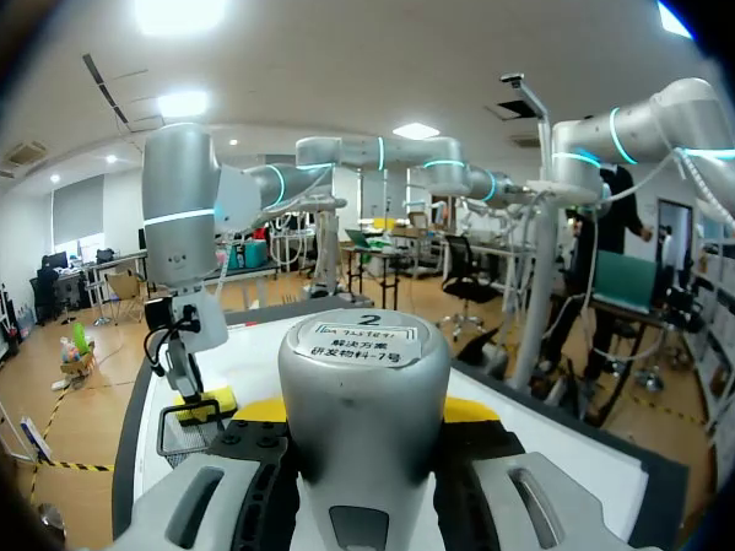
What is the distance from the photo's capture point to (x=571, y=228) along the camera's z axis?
2.629 ft

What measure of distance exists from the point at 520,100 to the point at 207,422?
12.013 ft

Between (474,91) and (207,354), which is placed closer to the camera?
(207,354)

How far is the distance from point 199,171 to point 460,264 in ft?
8.004

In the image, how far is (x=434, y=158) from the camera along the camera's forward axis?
696 millimetres

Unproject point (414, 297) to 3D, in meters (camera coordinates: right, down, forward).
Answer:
(0.637, 0.301, 3.508)

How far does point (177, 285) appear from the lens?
0.811 ft

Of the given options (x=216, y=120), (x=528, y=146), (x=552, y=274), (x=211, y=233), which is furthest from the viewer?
(x=528, y=146)

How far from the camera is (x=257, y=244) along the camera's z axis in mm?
1602

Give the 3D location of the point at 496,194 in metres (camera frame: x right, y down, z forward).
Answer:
(0.473, -0.304, 0.844)

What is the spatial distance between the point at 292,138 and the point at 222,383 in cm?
463.9

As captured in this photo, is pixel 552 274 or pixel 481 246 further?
pixel 481 246

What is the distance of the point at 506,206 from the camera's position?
0.943 meters

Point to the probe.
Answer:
[363,376]

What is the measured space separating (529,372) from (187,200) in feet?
4.368

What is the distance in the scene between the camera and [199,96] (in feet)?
6.354

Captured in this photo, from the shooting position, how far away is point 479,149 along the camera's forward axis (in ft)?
14.439

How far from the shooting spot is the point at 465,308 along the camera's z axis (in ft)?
7.835
